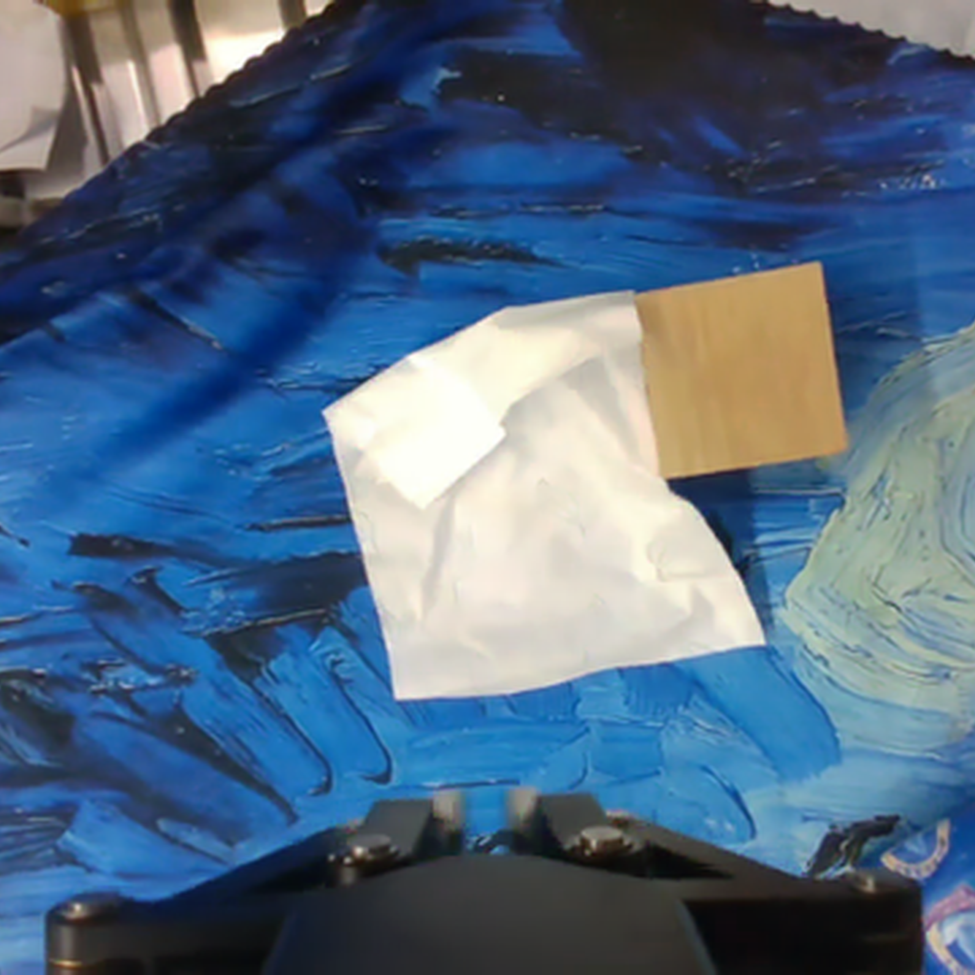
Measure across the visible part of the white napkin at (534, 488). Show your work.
Real span: about 13.5 cm
Opposite edges: (491, 319), (582, 676)
Span in the image = sqrt((582 - 491)^2 + (676 - 319)^2) = 368 px
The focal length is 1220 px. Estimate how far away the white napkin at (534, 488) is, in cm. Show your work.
Distance from the camera = focal length * real span / span in the image = 1220 * 13.5 / 368 = 44.8 cm
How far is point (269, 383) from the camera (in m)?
0.450
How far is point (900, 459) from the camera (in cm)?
43.4
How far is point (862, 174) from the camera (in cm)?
42.3
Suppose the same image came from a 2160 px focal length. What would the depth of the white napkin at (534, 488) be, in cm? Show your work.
Distance from the camera = focal length * real span / span in the image = 2160 * 13.5 / 368 = 79.2 cm
